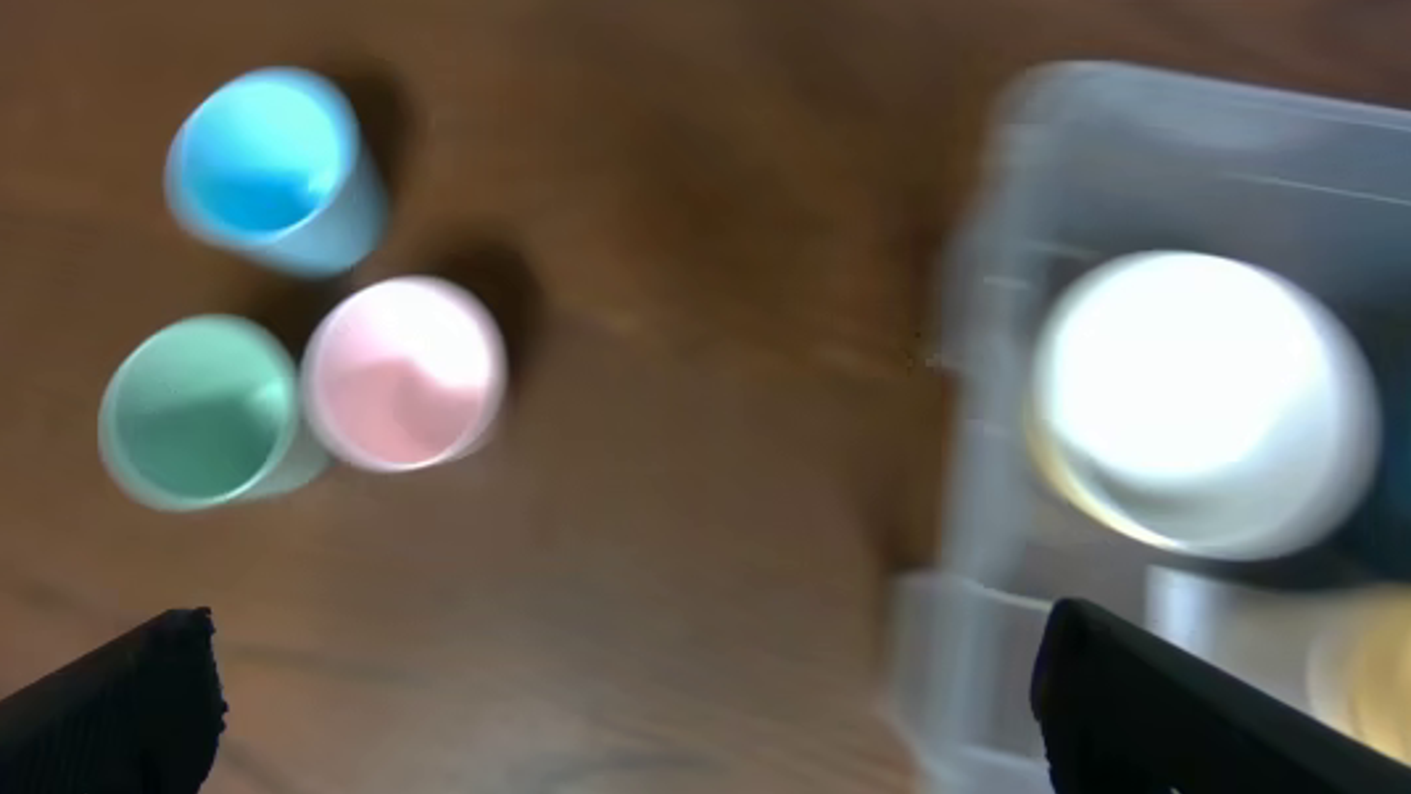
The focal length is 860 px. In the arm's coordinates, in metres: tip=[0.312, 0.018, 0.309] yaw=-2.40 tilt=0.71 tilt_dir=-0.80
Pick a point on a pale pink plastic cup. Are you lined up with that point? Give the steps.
Pale pink plastic cup: pixel (402, 375)
Spot straight below the gripper: (622, 586)
Gap right in the picture ≈ -0.111 m
Gap up in the picture ≈ 0.101 m
Picture right, in the arm's axes = (cos(yaw), sin(yaw)) = (cos(-2.40), sin(-2.40)) = (-0.737, -0.675)
Picture up, in the arm's axes = (-sin(yaw), cos(yaw)) = (0.675, -0.737)
Move = gap right · picture right + gap up · picture up = -0.111 · (-0.737, -0.675) + 0.101 · (0.675, -0.737) = (0.150, 0.000) m
New position = tip + move = (0.312, 0.018) + (0.150, 0.000) = (0.462, 0.018) m
Length of the move = √(0.150² + 0.000²) = 0.150 m
Lined up (within 0.02 m)? 0.150 ≥ 0.02, so no
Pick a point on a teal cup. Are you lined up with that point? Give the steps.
Teal cup: pixel (209, 441)
Spot straight below the gripper: (622, 586)
Gap right in the picture ≈ -0.190 m
Gap up in the picture ≈ 0.062 m
Picture right, in the arm's axes = (cos(yaw), sin(yaw)) = (cos(-2.40), sin(-2.40)) = (-0.737, -0.675)
Picture up, in the arm's axes = (-sin(yaw), cos(yaw)) = (0.675, -0.737)
Move = gap right · picture right + gap up · picture up = -0.190 · (-0.737, -0.675) + 0.062 · (0.675, -0.737) = (0.182, 0.083) m
New position = tip + move = (0.312, 0.018) + (0.182, 0.083) = (0.494, 0.101) m
Length of the move = √(0.182² + 0.083²) = 0.200 m
Lined up (within 0.02 m)? 0.200 ≥ 0.02, so no
